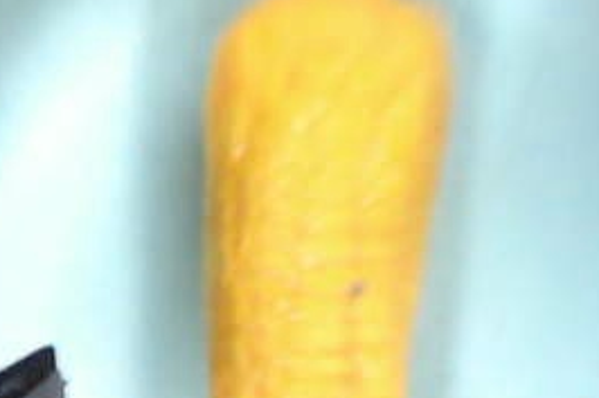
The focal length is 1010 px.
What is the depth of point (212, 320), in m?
0.155
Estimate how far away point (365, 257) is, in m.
0.149
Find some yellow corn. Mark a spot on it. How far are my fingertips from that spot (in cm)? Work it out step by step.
Where the fingertips would meet: at (343, 372), depth ≈ 13.4 cm
Yellow corn: at (329, 77), depth ≈ 14.7 cm
Ahead = object depth - fingertip depth = 14.7 - 13.4 = 1.3 cm
Right of the fingertips ≈ -0.2 cm
Down from the fingertips ≈ -4.0 cm
Straight-line distance = √(ahead² + right² + down²) = √(1.3² + (-0.2)² + (-4.0)²) = 4.2 cm
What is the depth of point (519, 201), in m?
0.185
